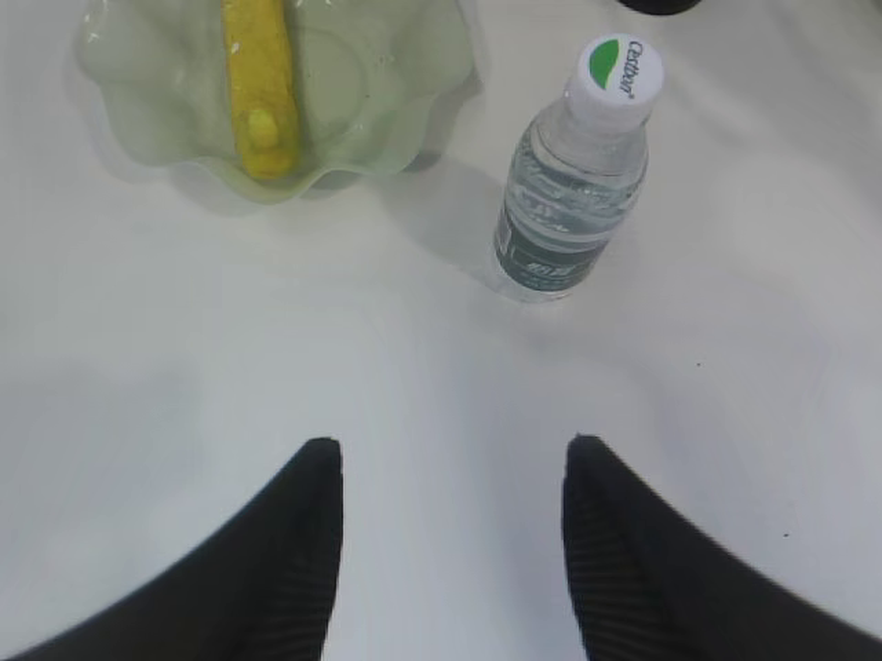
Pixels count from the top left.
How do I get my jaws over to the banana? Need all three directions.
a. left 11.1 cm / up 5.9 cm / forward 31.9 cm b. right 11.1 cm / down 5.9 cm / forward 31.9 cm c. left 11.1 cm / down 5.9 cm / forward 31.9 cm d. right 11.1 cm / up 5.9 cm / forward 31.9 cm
a
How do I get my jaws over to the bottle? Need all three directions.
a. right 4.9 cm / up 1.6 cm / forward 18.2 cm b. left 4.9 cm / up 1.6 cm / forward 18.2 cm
a
